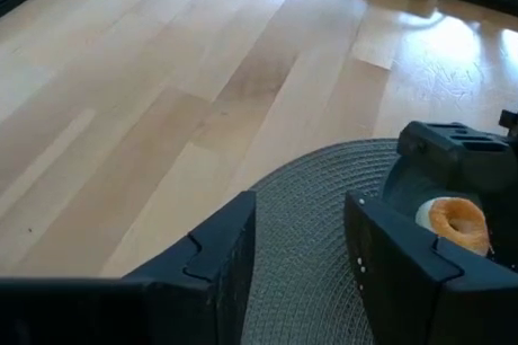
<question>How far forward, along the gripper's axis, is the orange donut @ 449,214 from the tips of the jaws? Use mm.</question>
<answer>about 122 mm</answer>
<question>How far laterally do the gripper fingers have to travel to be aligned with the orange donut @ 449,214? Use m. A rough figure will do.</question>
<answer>0.11 m to the right</answer>
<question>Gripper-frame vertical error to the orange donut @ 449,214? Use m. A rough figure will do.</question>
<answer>0.07 m down</answer>
